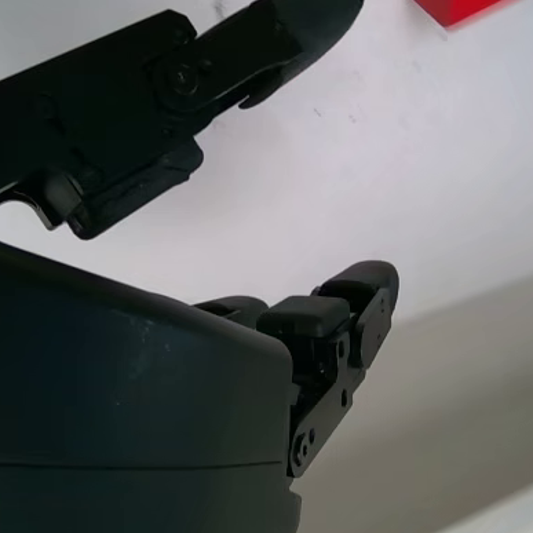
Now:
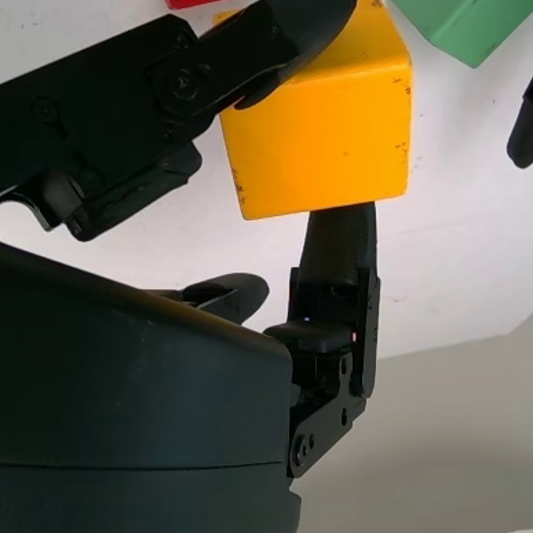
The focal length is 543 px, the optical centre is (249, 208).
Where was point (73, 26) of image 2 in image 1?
[347, 48]
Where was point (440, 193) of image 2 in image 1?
out of view
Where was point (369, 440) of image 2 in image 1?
[529, 353]
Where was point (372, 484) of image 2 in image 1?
out of view
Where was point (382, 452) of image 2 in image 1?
out of view
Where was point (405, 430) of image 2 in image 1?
out of view
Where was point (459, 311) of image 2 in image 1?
out of view
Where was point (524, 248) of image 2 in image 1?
out of view
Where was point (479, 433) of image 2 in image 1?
out of view
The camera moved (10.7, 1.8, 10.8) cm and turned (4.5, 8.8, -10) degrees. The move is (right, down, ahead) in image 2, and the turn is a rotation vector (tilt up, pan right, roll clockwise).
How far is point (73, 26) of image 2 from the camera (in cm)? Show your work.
Match in image 1: (347, 48)
Lens distortion: small
Without the rotation = (347, 48) rotated by (-4.5, -8.8, 10) degrees = (283, 107)
Shift in x = 283 − 73 = 210 px
Pixels from centre = 283 − 249 = 34 px
Depth = (focal length × move right − pixels from centre × move ahead) ÷ shift = (543 × 10.7 − 34 × 10.8) ÷ 210 = (5810.1 − 367.2) ÷ 210 = 5442.9 ÷ 210 = 25.9 cm
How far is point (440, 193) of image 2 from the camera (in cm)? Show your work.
Match in image 1: out of view, so can't triangulate
Depth ≈ 49.6 cm
